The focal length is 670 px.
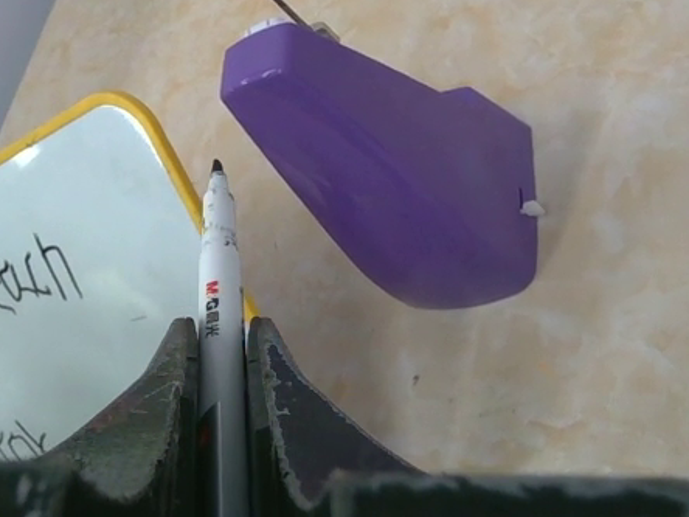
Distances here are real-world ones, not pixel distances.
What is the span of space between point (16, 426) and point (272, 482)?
0.438 metres

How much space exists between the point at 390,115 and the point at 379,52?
0.229 m

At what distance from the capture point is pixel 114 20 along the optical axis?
77.2 centimetres

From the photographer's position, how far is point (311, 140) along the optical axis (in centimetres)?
29.2

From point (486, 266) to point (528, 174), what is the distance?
0.232 feet

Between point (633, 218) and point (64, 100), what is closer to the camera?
point (633, 218)

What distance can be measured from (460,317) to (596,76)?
0.160 meters

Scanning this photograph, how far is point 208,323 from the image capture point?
0.436 ft

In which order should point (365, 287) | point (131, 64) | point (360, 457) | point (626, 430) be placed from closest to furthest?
point (360, 457), point (626, 430), point (365, 287), point (131, 64)

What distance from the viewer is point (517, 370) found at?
1.246 feet

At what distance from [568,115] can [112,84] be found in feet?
1.702

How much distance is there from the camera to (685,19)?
0.390 metres

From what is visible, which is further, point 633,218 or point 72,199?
point 633,218

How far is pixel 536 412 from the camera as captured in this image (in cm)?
36.8

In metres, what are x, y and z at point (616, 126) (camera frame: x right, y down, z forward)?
(0.148, -0.073, 0.392)

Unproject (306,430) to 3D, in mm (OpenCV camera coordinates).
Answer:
(-5, 22, 86)

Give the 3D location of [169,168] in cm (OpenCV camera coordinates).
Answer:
(-7.6, -3.9, 28.5)

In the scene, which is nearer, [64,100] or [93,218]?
[93,218]

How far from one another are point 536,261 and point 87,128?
0.251 metres

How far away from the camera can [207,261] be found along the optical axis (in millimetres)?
154

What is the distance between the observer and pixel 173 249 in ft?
1.002

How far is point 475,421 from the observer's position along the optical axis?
38.4 centimetres

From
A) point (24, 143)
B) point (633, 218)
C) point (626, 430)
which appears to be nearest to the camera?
point (24, 143)
